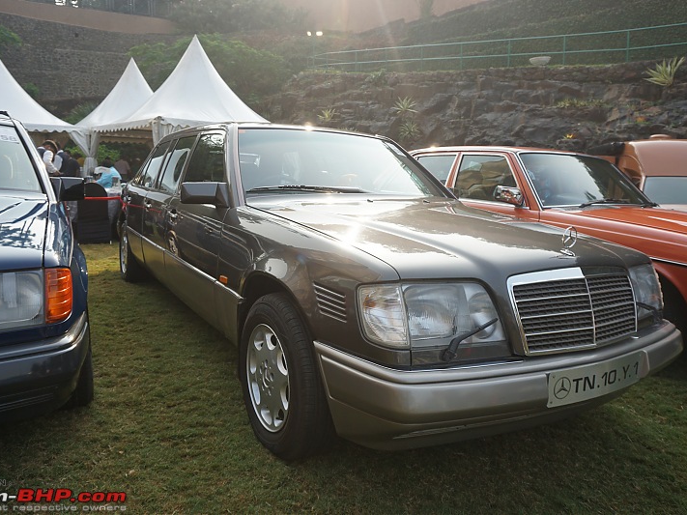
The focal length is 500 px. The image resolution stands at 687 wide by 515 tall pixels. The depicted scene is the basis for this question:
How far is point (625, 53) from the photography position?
1804cm

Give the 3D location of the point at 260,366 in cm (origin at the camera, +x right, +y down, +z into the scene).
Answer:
(-41, 53, 245)

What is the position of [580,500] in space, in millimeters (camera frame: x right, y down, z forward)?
(1003, 1033, 2160)

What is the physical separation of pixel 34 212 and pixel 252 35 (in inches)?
1412

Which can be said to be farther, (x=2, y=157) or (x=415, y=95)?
(x=415, y=95)

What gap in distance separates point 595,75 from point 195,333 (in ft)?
58.9

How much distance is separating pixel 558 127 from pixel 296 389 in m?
16.7

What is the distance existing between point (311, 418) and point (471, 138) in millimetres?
17531

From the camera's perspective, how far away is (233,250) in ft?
8.94

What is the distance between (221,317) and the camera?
2.91 m

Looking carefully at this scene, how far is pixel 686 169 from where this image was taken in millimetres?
5577

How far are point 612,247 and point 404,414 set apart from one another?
144 cm

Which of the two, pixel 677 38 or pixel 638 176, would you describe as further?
pixel 677 38

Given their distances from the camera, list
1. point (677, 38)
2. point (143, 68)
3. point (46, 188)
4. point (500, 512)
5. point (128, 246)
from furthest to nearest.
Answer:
point (143, 68)
point (677, 38)
point (128, 246)
point (46, 188)
point (500, 512)

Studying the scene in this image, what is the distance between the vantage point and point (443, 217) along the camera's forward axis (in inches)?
106

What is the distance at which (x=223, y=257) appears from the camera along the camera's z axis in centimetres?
283

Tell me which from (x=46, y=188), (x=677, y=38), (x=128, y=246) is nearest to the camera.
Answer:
(x=46, y=188)

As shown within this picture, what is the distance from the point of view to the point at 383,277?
1.81 m

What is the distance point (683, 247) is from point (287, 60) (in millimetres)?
29015

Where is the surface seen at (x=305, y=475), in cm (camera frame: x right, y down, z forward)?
(-17, 96, 221)

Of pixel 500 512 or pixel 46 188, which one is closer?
pixel 500 512

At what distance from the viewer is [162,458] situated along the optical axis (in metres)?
2.31

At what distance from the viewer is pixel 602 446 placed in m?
2.60
